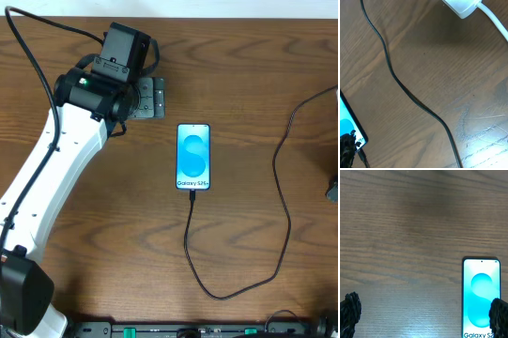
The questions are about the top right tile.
### In this image, is the phone seen at x=341, y=115 less than 7 inches from the tips of the fingers?
Options: Yes | No
No

